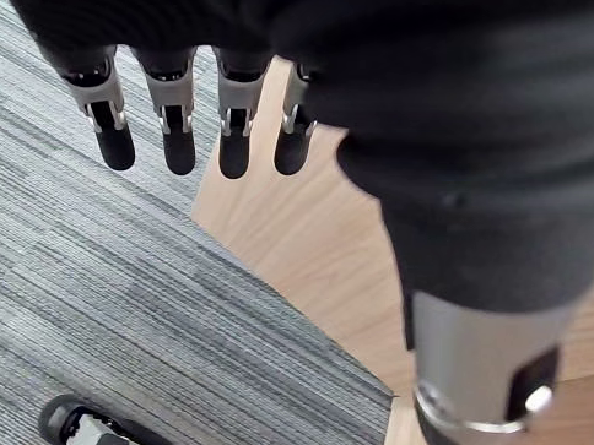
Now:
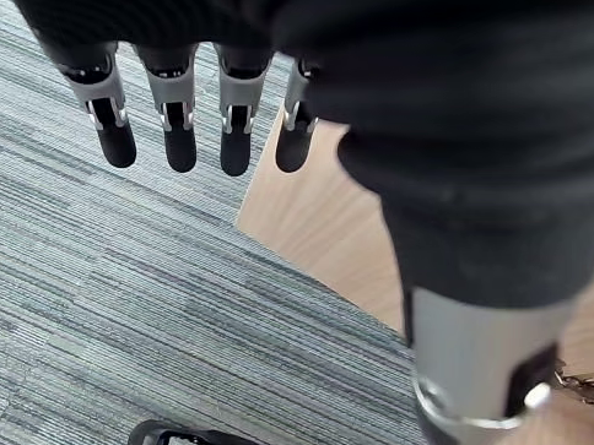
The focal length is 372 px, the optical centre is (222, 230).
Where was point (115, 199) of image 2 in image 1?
[76, 176]
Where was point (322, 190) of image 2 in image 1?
[267, 181]
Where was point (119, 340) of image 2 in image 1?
[52, 313]
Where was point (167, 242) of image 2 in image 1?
[121, 225]
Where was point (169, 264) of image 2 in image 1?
[120, 246]
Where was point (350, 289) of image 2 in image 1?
[291, 291]
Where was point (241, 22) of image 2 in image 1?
on the gripper
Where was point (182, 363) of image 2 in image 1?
[113, 345]
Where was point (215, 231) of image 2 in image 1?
[172, 221]
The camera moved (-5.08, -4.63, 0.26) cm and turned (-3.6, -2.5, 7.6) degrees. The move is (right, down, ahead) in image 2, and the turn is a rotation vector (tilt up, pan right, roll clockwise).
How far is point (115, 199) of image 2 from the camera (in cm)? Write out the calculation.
In image 1: (76, 176)
Lens distortion: small
With the camera's turn undone = (76, 176) rotated by (3.6, 2.5, -7.6) degrees = (86, 172)
Disparity in x = 86 − 115 = -29 px
Pixels from centre = 86 − 222 = -136 px
Depth = (focal length × move right − pixels from centre × move ahead) / disparity = (372 × (-5.08) − (-136) × 0.26) / (-29) = (-1889.76 − (-35.36)) / (-29) = -1854.4 / (-29) = 63.9 cm
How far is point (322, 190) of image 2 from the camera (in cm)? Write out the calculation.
In image 1: (267, 181)
Lens distortion: small
With the camera's turn undone = (267, 181) rotated by (3.6, 2.5, -7.6) degrees = (276, 150)
Disparity in x = 276 − 322 = -46 px
Pixels from centre = 276 − 222 = 54 px
Depth = (focal length × move right − pixels from centre × move ahead) / disparity = (372 × (-5.08) − 54 × 0.26) / (-46) = (-1889.76 − 14.04) / (-46) = -1903.8 / (-46) = 41.4 cm
